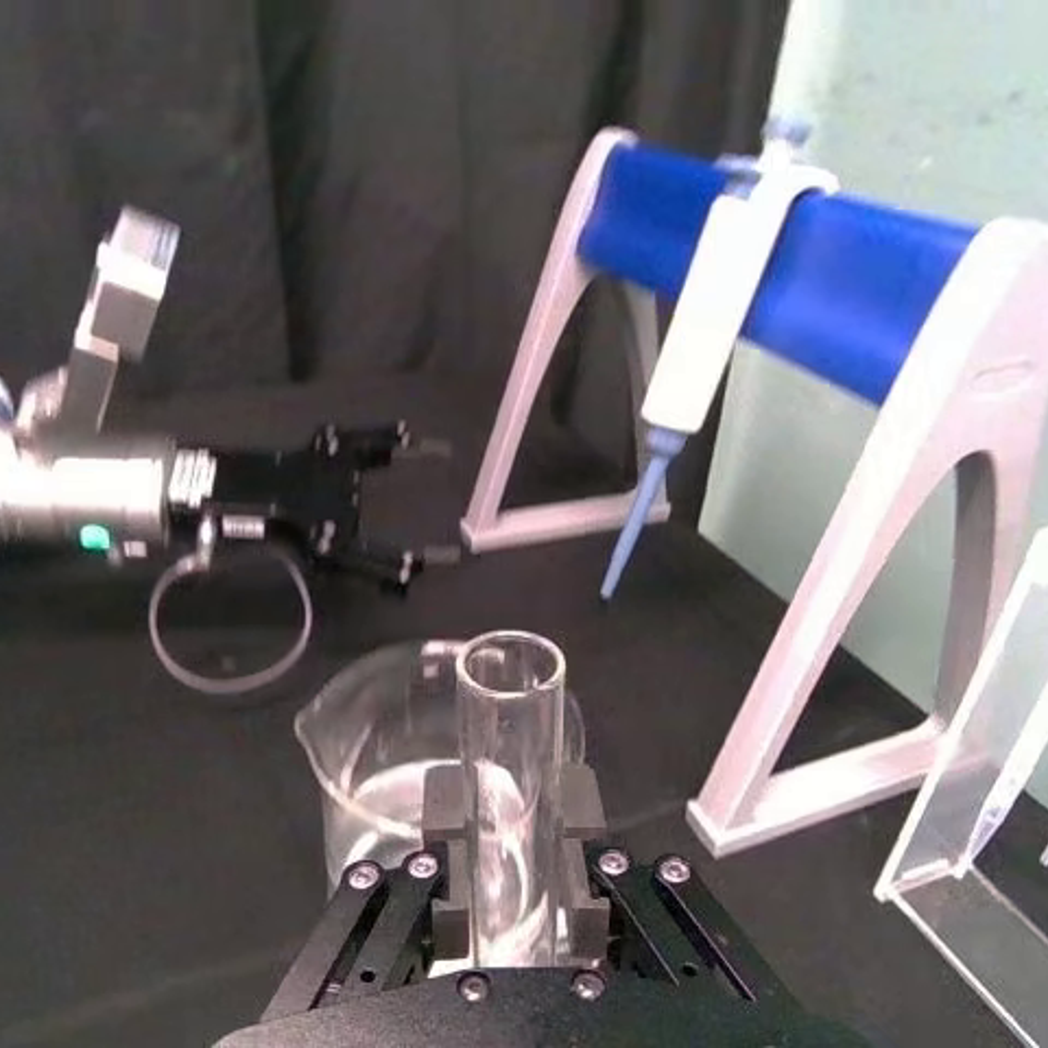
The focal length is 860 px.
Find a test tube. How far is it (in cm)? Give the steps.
Position in the image: (511, 675)
Opposite edges: (468, 799), (557, 799)
Size in pixels = 557 - 468 = 89 px
Physical size ≈ 1.4 cm
Depth = focal length * physical size / size in pixels = 860 * 1.4 / 89 = 13.5 cm
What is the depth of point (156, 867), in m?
0.381
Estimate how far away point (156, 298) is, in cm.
33.2
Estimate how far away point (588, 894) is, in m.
0.132
